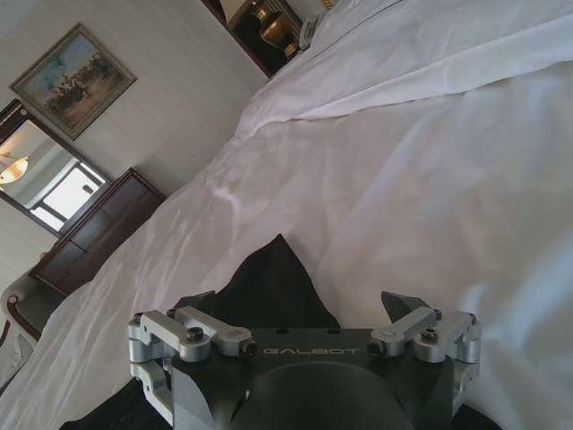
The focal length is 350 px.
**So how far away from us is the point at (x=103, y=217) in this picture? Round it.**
About 285 cm

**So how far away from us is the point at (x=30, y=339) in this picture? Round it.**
About 256 cm

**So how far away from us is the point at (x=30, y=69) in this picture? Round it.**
About 290 cm

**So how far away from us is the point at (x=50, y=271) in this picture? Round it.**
About 278 cm

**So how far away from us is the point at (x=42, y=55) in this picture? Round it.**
About 292 cm

